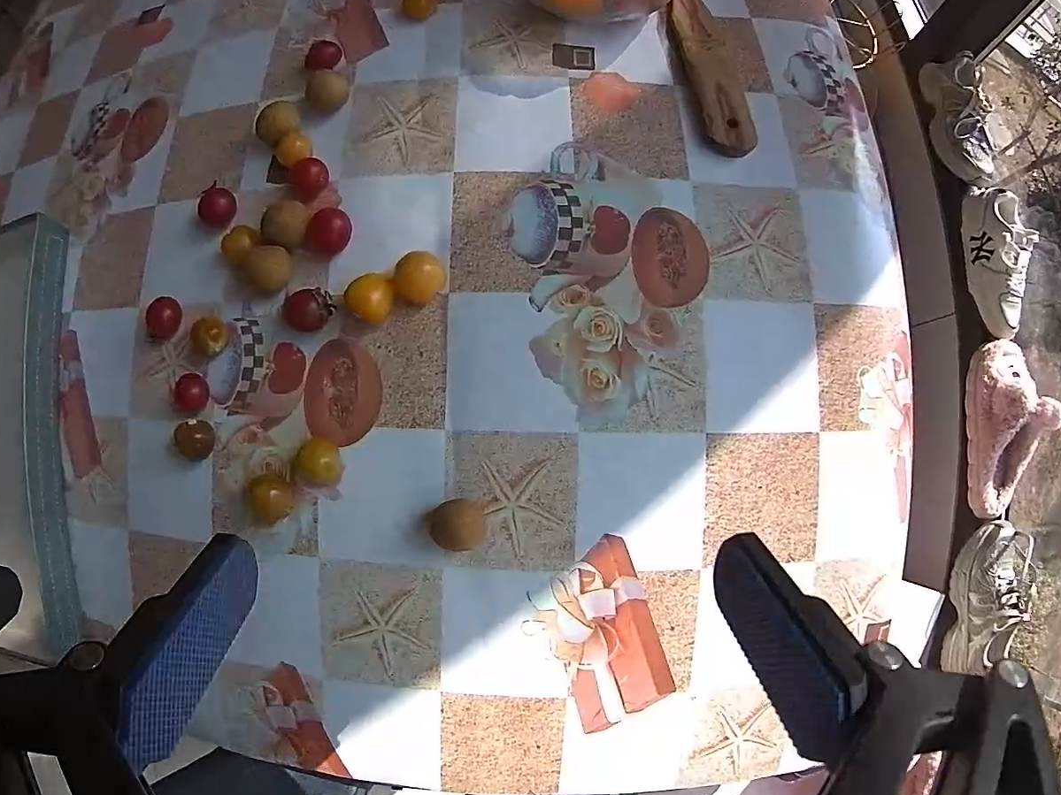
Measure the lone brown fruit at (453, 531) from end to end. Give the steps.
Actual size: about 2.4 cm
Opposite edges: (453, 498), (453, 552)
Apparent size = 552 - 498 = 54 px
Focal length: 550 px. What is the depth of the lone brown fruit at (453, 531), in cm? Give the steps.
Distance = focal length * actual size / apparent size = 550 * 2.4 / 54 = 24.4 cm
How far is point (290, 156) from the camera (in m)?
0.260
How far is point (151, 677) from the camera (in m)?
0.062
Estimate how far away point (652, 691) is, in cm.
22.6
